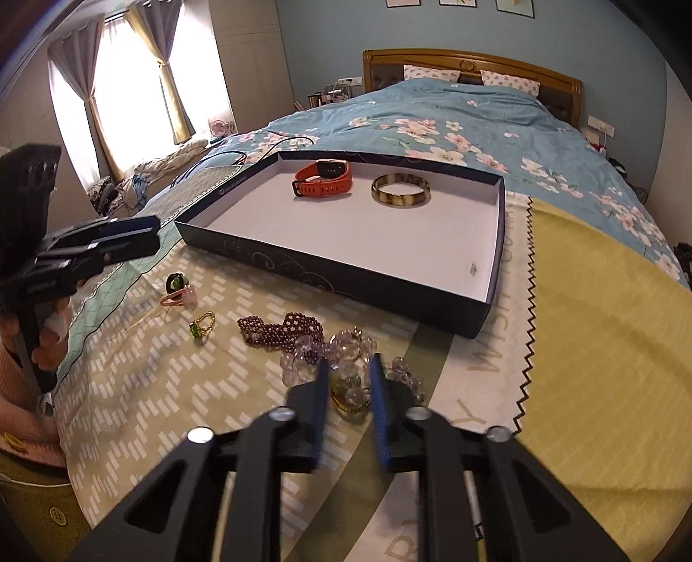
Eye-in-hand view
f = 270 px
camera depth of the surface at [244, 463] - 55 millimetres
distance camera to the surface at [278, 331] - 159 millimetres
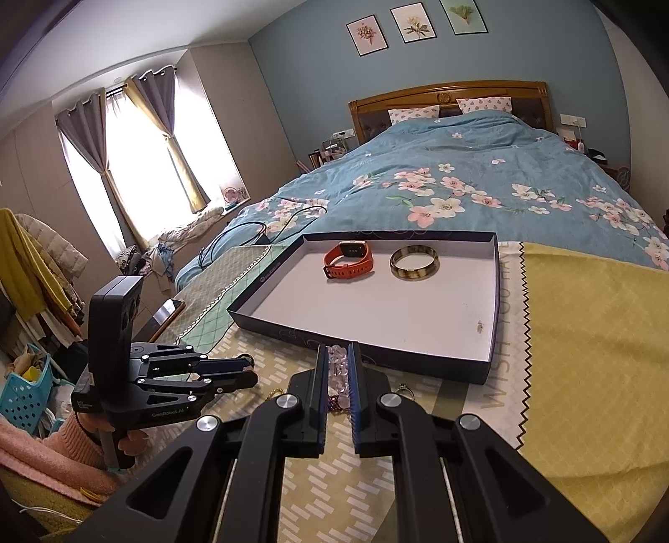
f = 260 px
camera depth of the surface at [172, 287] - 1856 millimetres
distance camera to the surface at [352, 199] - 698 millimetres
